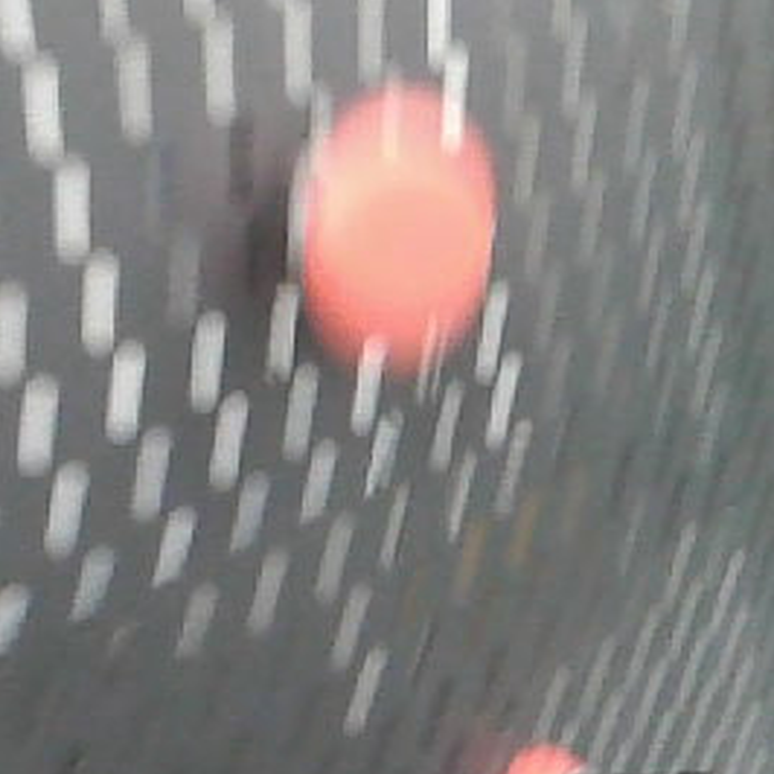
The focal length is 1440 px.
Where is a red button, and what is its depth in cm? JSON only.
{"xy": [397, 196], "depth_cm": 23.8}
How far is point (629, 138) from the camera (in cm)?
31.4
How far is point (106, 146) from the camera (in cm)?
23.7
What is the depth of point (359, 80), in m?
0.266
